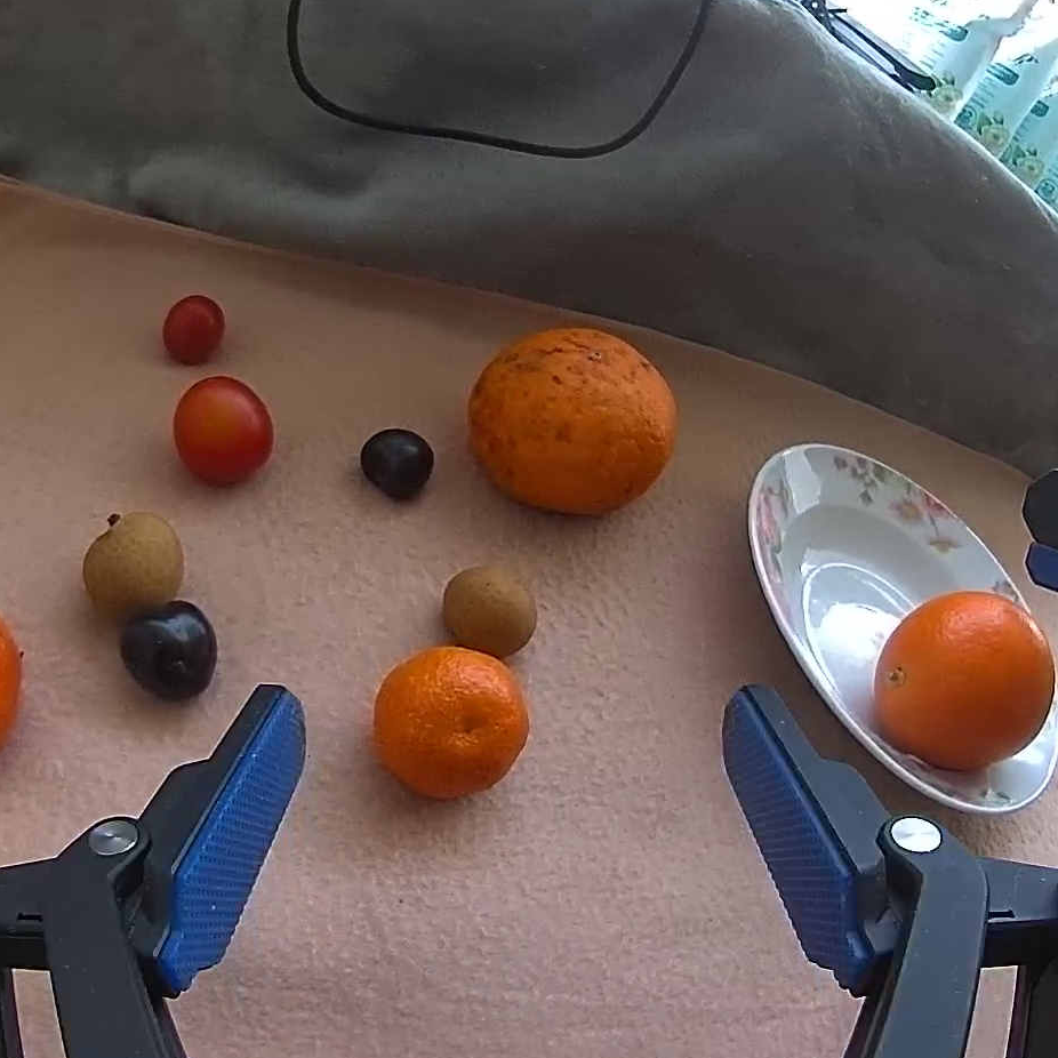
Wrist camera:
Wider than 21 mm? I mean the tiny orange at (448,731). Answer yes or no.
Yes.
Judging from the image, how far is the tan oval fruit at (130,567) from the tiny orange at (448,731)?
89 mm.
